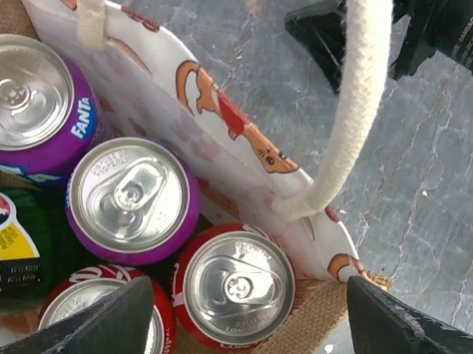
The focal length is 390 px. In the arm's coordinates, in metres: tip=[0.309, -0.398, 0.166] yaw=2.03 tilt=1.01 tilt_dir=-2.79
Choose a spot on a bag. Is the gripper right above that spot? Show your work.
Bag: at (155, 93)
Where the gripper would land: (236, 282)
Gap right in the image ≈ -0.040 m
Gap up in the image ≈ 0.089 m
Image right, in the arm's axes = (cos(yaw), sin(yaw)) = (cos(2.03), sin(2.03)) = (-0.443, 0.896)
Image up, in the arm's axes = (-sin(yaw), cos(yaw)) = (-0.896, -0.443)
Move = gap right × image right + gap up × image up = -0.040 × (-0.443, 0.896) + 0.089 × (-0.896, -0.443) = (-0.062, -0.075) m
Goal = tip + move = (0.309, -0.398) + (-0.062, -0.075) = (0.247, -0.473) m
Distance to move = √((-0.062)² + (-0.075)²) = 0.097 m
Lined up (within 0.02 m)? 0.097 ≥ 0.02, so no
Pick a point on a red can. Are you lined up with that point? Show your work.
Red can: at (233, 280)
Where the gripper would land: (236, 282)
Gap right in the image ≈ -0.002 m
Gap up in the image ≈ 0.001 m
Image right, in the arm's axes = (cos(yaw), sin(yaw)) = (cos(2.03), sin(2.03)) = (-0.443, 0.896)
Image up, in the arm's axes = (-sin(yaw), cos(yaw)) = (-0.896, -0.443)
Move = gap right × image right + gap up × image up = -0.002 × (-0.443, 0.896) + 0.001 × (-0.896, -0.443) = (0.000, -0.002) m
Goal = tip + move = (0.309, -0.398) + (0.000, -0.002) = (0.309, -0.400) m
Distance to move = √(0.000² + (-0.002)²) = 0.002 m
Lined up (within 0.02 m)? 0.002 < 0.02, so yes
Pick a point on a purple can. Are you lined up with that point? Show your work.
Purple can: at (22, 106)
Where the gripper would land: (236, 282)
Gap right in the image ≈ -0.098 m
Gap up in the image ≈ 0.079 m
Image right, in the arm's axes = (cos(yaw), sin(yaw)) = (cos(2.03), sin(2.03)) = (-0.443, 0.896)
Image up, in the arm's axes = (-sin(yaw), cos(yaw)) = (-0.896, -0.443)
Move = gap right × image right + gap up × image up = -0.098 × (-0.443, 0.896) + 0.079 × (-0.896, -0.443) = (-0.027, -0.123) m
Goal = tip + move = (0.309, -0.398) + (-0.027, -0.123) = (0.282, -0.521) m
Distance to move = √((-0.027)² + (-0.123)²) = 0.126 m
Lined up (within 0.02 m)? 0.126 ≥ 0.02, so no
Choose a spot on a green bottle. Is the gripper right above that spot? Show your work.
Green bottle: at (2, 240)
Where the gripper would land: (236, 282)
Gap right in the image ≈ -0.098 m
Gap up in the image ≈ 0.017 m
Image right, in the arm's axes = (cos(yaw), sin(yaw)) = (cos(2.03), sin(2.03)) = (-0.443, 0.896)
Image up, in the arm's axes = (-sin(yaw), cos(yaw)) = (-0.896, -0.443)
Move = gap right × image right + gap up × image up = -0.098 × (-0.443, 0.896) + 0.017 × (-0.896, -0.443) = (0.028, -0.095) m
Goal = tip + move = (0.309, -0.398) + (0.028, -0.095) = (0.337, -0.493) m
Distance to move = √(0.028² + (-0.095)²) = 0.099 m
Lined up (within 0.02 m)? 0.099 ≥ 0.02, so no
